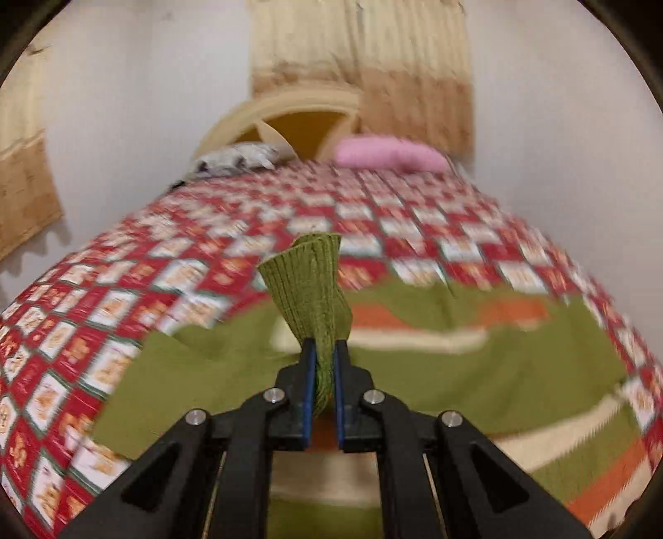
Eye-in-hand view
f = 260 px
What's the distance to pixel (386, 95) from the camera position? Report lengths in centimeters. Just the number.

117.6

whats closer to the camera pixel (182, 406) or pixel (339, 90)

pixel (182, 406)

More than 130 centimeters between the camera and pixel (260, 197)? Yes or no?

no

